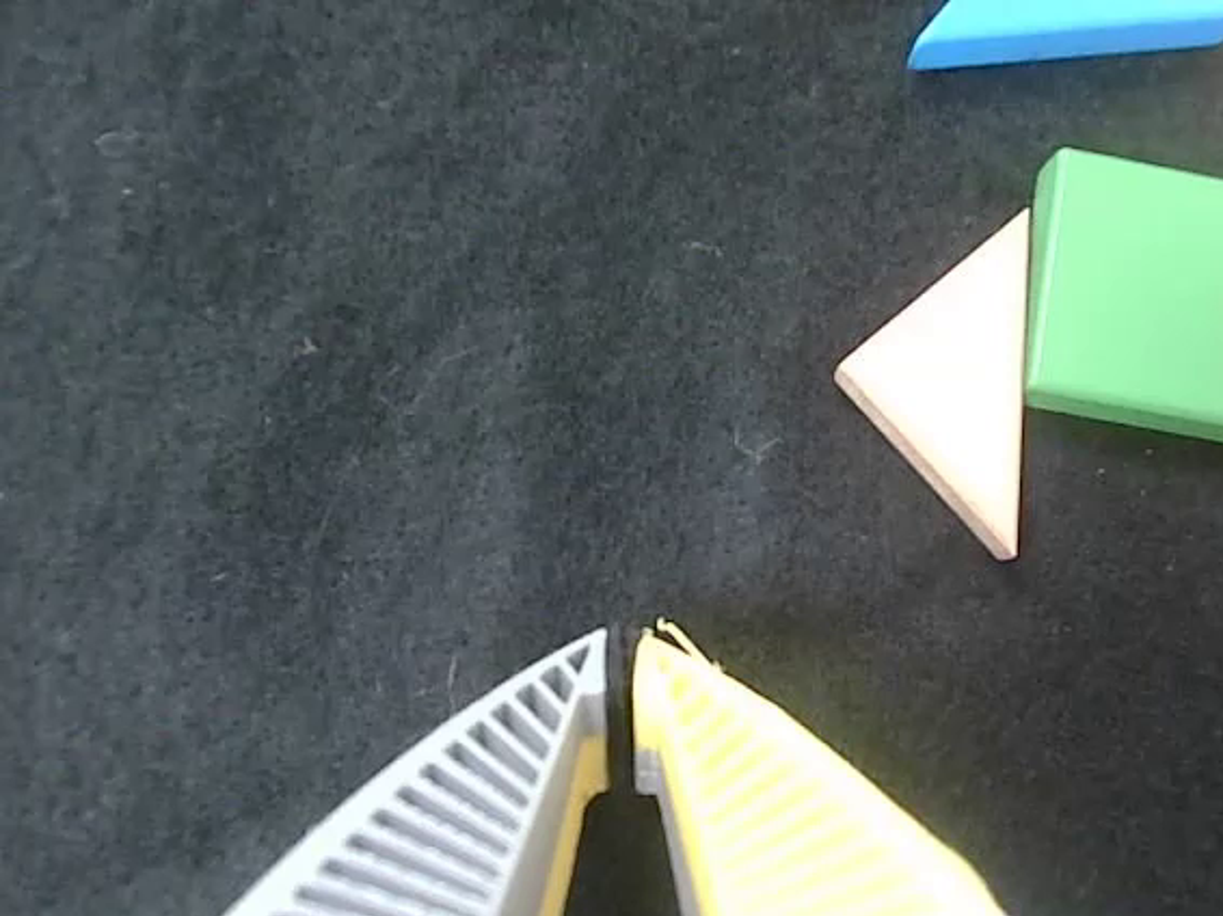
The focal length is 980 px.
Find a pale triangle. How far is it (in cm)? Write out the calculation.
Location: (956, 413)
Opposite edges: (834, 380), (1020, 385)
Span in pixels = √((1020 − 834)² + (385 − 380)²) = 186 px
Real span ≈ 2.6 cm
Distance from the camera = focal length × real span / span in pixels = 980 × 2.6 / 186 = 13.7 cm
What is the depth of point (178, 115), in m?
0.14
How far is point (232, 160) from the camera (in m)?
0.14
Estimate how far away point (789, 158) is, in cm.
14.3
